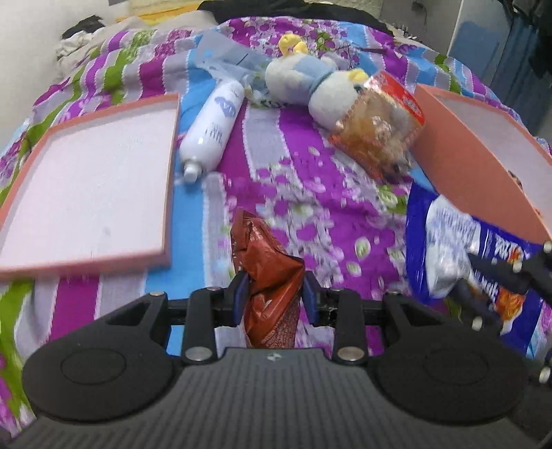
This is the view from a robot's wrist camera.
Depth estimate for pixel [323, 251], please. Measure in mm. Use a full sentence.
In camera coordinates, pixel [323, 251] has a depth of 268 mm.
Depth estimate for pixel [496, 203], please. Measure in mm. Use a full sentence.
In camera coordinates, pixel [496, 203] has a depth of 223 mm.
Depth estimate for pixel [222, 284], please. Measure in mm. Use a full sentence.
In camera coordinates, pixel [222, 284] has a depth of 231 mm.
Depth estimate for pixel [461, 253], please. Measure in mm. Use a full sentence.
In camera coordinates, pixel [461, 253] has a depth of 149 mm.
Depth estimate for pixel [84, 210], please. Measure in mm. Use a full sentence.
In camera coordinates, pixel [84, 210] has a depth of 276 mm.
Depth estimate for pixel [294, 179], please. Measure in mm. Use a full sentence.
In camera coordinates, pixel [294, 179] has a depth of 335 mm.
